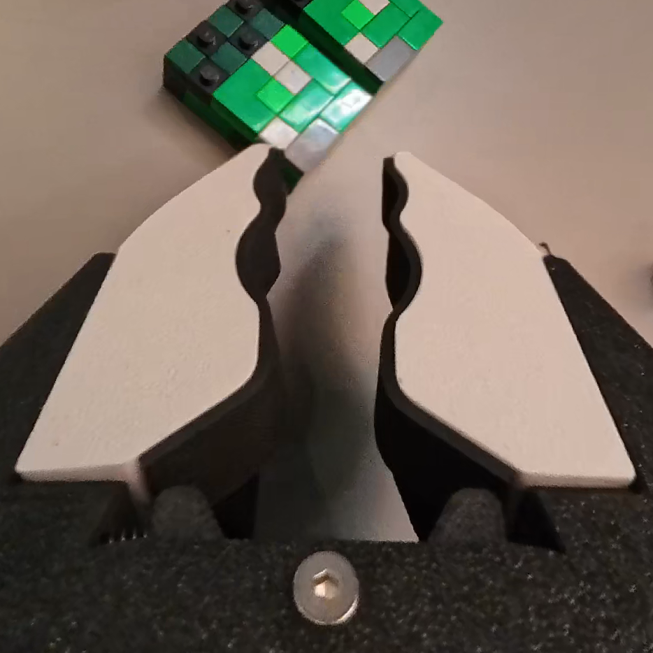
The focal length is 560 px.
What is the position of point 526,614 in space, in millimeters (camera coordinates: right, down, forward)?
(17, 23, 55)

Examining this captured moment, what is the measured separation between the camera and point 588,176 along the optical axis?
0.185 metres

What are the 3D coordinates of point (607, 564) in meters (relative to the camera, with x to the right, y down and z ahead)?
(0.027, 0.022, 0.061)

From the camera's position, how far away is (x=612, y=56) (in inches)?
7.70

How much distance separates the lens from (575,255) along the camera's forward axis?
0.180 meters

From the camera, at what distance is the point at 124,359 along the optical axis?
7.8cm

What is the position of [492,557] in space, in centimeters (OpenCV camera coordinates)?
(1.5, 2.0, 5.8)

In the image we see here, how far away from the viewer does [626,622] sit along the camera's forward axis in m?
0.054

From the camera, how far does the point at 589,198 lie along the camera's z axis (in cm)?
18.4

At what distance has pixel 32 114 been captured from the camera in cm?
14.0

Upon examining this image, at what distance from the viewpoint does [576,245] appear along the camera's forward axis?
0.180 m

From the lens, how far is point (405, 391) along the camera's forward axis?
7.5cm
